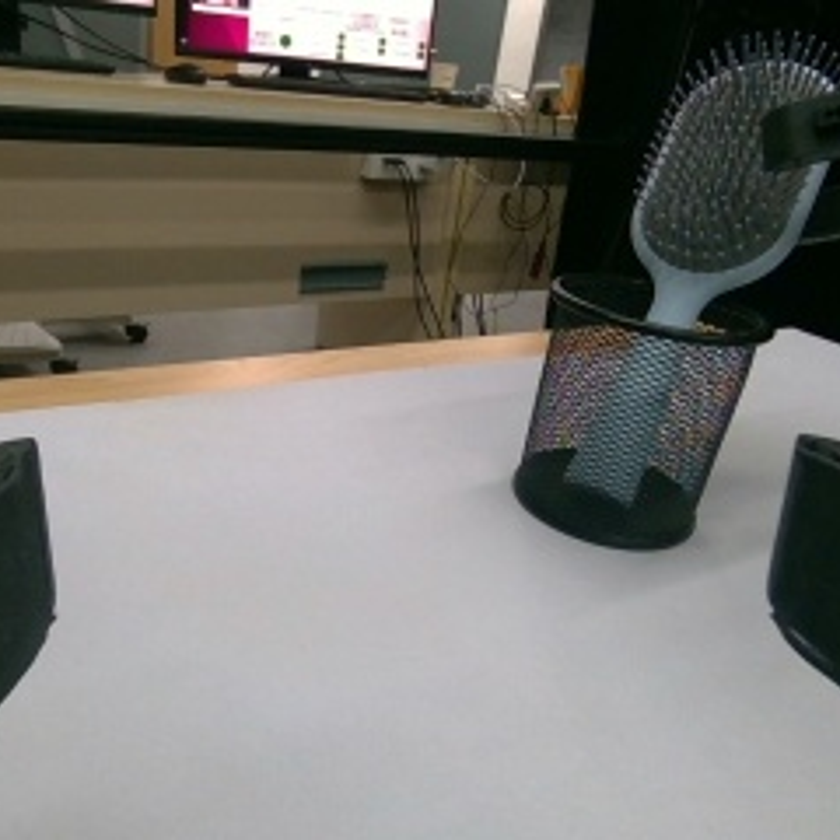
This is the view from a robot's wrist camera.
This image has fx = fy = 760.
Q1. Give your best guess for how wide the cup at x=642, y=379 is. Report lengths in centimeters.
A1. 7.4

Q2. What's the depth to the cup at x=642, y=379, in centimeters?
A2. 29.6

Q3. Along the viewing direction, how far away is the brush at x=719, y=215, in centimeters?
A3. 33.0

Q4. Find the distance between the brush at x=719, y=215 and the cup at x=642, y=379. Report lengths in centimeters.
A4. 9.5

